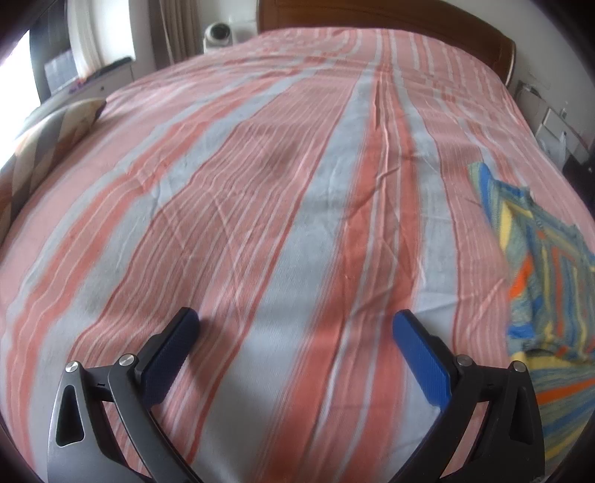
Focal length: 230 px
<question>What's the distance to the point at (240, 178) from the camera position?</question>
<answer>14.7 cm.</answer>
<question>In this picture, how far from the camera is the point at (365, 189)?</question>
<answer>14.4 cm.</answer>
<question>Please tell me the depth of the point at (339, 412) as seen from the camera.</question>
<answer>7.3 cm.</answer>
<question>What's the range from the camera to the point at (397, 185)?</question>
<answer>14.9 cm.</answer>
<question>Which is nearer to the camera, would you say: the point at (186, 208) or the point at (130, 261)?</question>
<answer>The point at (130, 261).</answer>
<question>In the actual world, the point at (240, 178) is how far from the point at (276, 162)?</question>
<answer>3.0 cm.</answer>
